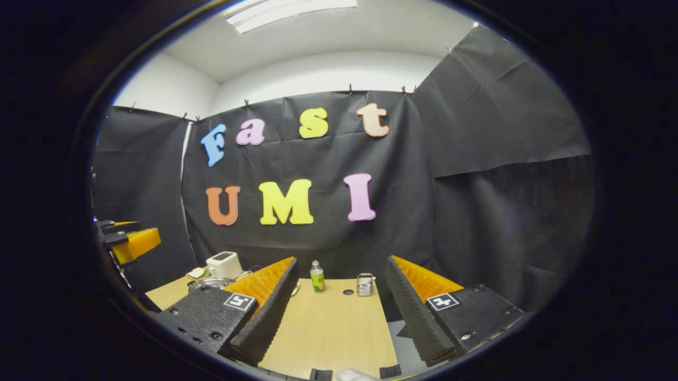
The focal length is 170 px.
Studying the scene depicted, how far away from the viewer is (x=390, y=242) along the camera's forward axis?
0.97 meters

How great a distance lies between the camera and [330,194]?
3.361 ft

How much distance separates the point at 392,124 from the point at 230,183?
121.4 centimetres

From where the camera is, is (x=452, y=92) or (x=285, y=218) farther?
(x=285, y=218)

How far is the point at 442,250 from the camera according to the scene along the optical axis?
802 mm

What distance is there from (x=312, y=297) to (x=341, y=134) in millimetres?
1085

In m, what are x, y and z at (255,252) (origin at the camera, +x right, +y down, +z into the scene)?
(-0.567, 0.434, 0.978)

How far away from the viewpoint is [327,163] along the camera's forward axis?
105.4 cm

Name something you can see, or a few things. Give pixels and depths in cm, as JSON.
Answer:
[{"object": "white appliance", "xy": [223, 264], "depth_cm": 69.9}, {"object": "green bottle", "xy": [318, 277], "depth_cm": 70.0}, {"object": "small metal jar", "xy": [364, 284], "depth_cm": 67.4}]

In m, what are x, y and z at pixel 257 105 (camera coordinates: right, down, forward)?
(-0.682, -0.841, 1.098)

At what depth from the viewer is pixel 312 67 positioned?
3.732ft

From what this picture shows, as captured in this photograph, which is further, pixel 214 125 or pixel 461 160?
pixel 214 125

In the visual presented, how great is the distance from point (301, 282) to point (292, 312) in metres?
0.28

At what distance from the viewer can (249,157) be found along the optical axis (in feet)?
3.48

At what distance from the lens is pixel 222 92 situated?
114.8 centimetres

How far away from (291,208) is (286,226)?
0.13 meters

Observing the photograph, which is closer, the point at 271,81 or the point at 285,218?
the point at 285,218

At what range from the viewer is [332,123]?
1.07 m
